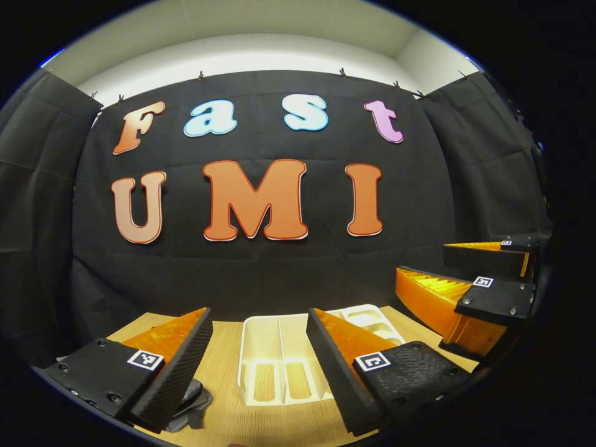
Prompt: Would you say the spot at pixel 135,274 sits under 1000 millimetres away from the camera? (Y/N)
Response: Y

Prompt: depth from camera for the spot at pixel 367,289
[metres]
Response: 0.638 metres

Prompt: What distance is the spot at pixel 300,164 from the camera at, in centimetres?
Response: 58.1 centimetres

